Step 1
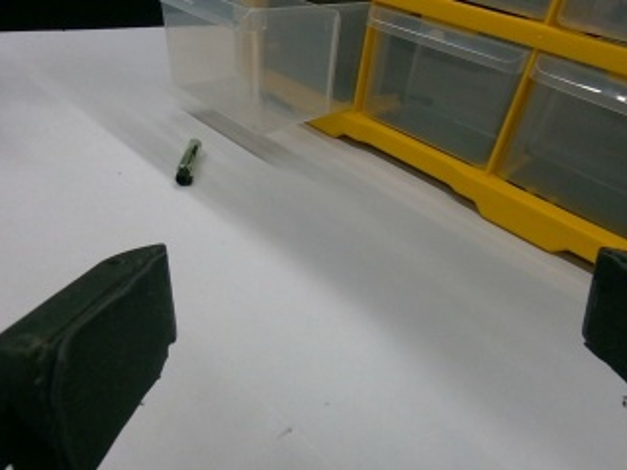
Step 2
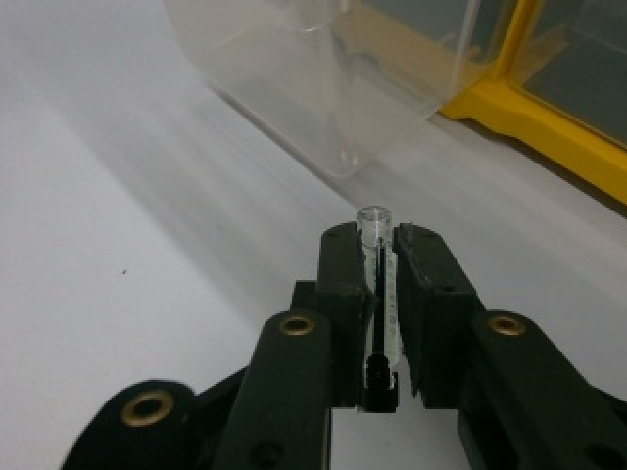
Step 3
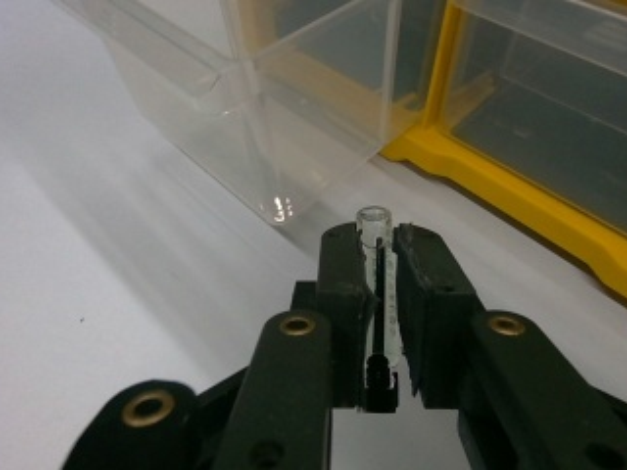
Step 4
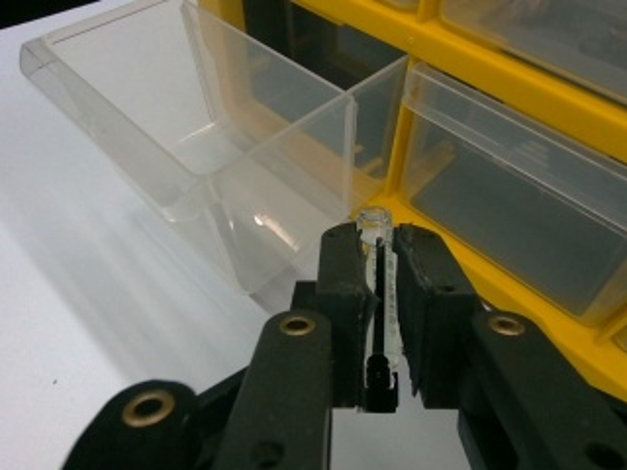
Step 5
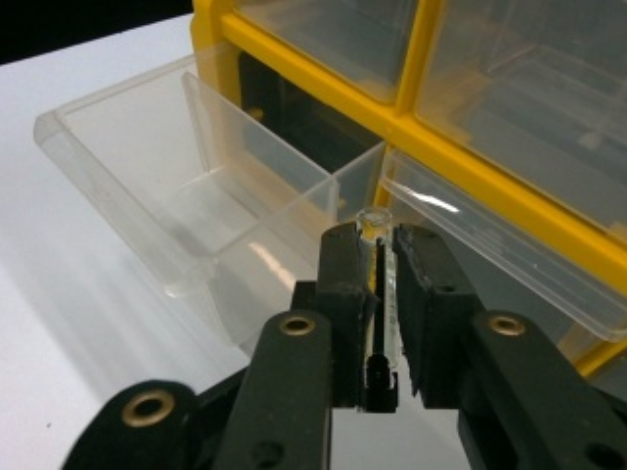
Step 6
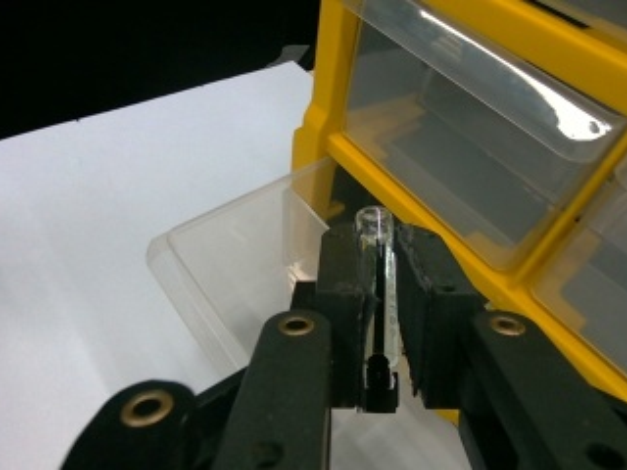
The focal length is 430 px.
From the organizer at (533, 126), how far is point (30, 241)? 13.1 in
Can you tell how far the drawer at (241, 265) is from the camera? 10.0 in
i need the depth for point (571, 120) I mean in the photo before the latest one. 5.2 in
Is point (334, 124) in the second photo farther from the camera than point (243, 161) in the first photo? no
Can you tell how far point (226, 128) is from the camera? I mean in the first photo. 14.0 in
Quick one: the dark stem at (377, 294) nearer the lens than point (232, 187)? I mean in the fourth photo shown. yes
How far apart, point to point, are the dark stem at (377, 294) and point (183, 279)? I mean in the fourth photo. 6.5 in
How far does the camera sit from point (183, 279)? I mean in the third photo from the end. 9.0 in
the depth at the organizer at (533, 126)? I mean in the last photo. 5.0 in
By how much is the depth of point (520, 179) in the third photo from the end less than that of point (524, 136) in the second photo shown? 1.0 in
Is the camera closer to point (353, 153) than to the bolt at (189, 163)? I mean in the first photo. no
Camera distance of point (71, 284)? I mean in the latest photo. 11.7 in
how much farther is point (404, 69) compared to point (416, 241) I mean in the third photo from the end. 3.1 in
